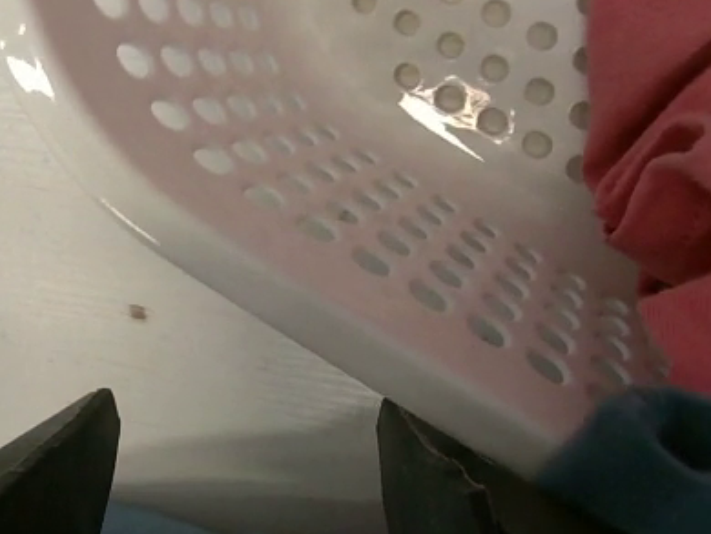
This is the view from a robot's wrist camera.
Tell me the sideways offset of the white perforated basket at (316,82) relative to the end effector. Tell me briefly.
Answer: Maybe 0.015 m right.
Is the gripper to the left of the blue cloth at (618,472) in the image? True or false?
Answer: true
How far forward, along the gripper's axis, is the white perforated basket from the tips of the jaws? Tell me briefly.
Answer: Looks like 0.079 m.
